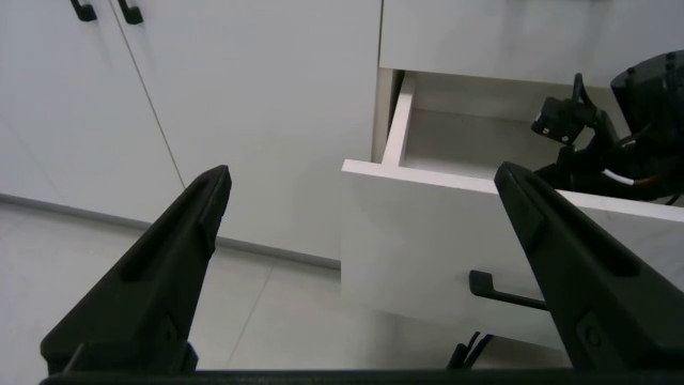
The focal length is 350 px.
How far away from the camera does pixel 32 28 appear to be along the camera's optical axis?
1.806 ft

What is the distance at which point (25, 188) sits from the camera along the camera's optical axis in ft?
2.723

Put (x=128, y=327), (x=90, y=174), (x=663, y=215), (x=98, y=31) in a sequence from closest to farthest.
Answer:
1. (x=128, y=327)
2. (x=663, y=215)
3. (x=98, y=31)
4. (x=90, y=174)

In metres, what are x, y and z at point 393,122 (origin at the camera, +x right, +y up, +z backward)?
(0.067, 0.095, -0.439)

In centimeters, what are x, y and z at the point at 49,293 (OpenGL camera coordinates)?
(-66.3, -21.6, -80.3)

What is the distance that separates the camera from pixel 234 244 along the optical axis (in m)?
0.853

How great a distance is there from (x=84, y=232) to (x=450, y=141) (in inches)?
36.39

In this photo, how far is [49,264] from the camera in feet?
2.800

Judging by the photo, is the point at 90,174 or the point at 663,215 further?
the point at 90,174

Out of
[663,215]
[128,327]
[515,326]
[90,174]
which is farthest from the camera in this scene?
[90,174]

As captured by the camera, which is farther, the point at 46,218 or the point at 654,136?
the point at 46,218

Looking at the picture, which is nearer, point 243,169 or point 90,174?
point 243,169

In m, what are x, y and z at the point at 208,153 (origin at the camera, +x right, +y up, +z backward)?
(-0.234, 0.081, -0.626)

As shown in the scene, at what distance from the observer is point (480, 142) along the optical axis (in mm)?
640

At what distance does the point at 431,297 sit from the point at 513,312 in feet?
0.302

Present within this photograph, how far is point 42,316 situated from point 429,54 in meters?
0.936

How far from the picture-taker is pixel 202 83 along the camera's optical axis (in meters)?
0.541

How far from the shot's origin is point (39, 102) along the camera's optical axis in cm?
64.5

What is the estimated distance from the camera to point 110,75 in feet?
1.874

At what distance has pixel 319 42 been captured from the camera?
1.516 ft

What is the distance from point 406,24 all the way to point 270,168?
320 millimetres

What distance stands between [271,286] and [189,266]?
74.0 centimetres

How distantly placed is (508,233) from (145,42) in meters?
0.552
